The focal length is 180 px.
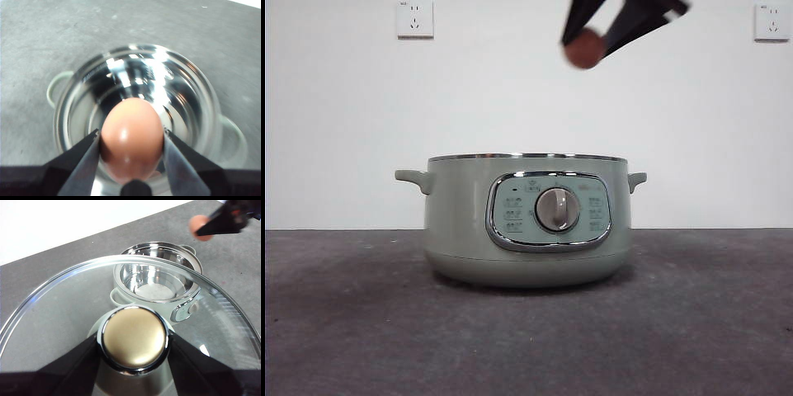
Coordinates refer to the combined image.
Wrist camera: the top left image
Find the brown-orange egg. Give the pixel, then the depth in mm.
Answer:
[131,137], 105 mm

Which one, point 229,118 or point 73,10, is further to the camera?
point 73,10

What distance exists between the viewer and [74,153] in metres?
0.09

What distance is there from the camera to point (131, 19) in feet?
1.75

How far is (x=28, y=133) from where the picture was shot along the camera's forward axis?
1.353 feet

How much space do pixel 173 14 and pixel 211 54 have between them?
0.558 ft

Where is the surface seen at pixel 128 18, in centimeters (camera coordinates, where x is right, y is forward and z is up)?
(-1.6, 53.7, 22.9)

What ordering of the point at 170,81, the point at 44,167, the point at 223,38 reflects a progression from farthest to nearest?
the point at 223,38, the point at 170,81, the point at 44,167

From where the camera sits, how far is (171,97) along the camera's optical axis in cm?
33.6

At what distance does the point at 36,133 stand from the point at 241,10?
600mm

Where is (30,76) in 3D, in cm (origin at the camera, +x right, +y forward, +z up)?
(-27.1, 48.2, 5.4)

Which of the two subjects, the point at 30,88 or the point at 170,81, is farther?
the point at 30,88

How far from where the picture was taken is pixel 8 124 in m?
0.43

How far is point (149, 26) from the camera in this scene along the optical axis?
51.4cm

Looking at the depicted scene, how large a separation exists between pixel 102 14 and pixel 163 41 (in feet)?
0.70

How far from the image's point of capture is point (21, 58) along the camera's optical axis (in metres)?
0.51

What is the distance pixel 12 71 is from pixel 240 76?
1.870 feet

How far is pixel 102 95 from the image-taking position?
1.148ft
